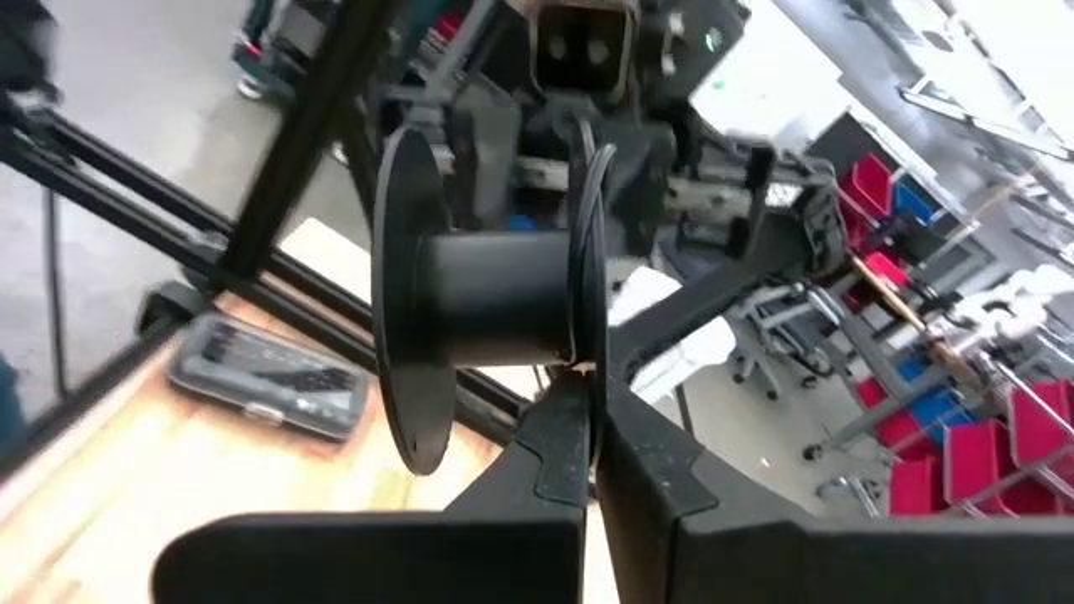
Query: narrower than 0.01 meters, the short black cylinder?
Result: No
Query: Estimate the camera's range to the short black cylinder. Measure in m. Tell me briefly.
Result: 0.110 meters or so.
